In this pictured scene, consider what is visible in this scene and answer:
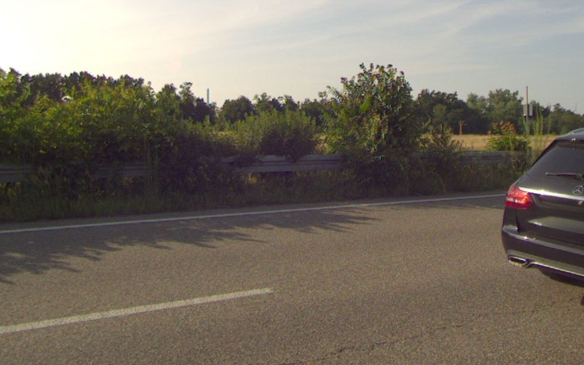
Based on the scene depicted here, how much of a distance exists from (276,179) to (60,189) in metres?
3.87

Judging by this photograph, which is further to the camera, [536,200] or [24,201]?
[24,201]

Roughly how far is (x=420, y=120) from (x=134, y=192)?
710 centimetres

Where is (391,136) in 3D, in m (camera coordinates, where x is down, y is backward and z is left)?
(-0.89, -12.08, -1.96)

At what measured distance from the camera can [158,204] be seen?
9.33 m

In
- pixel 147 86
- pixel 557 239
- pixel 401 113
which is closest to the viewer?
pixel 557 239

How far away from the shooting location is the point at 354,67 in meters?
13.1

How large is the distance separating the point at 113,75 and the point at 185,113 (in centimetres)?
145

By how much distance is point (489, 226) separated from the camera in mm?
3895

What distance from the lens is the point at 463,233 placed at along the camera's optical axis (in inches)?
155

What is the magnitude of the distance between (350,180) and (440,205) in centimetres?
721

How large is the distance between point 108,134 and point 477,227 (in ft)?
23.6

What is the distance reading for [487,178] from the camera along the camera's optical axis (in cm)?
399

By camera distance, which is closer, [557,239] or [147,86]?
[557,239]

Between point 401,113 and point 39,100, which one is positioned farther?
point 401,113

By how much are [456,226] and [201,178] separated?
6714 mm

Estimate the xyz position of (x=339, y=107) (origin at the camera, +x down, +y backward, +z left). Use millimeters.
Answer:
(-1509, -12720, -997)

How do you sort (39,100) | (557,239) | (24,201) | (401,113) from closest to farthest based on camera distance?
1. (557,239)
2. (24,201)
3. (39,100)
4. (401,113)

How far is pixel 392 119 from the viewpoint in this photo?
1213 centimetres

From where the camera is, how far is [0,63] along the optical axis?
8.79 meters

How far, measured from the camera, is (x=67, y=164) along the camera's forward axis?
9325 mm

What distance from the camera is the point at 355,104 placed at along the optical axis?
1241cm

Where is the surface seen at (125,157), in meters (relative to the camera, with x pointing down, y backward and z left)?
(-0.39, -9.78, 2.71)
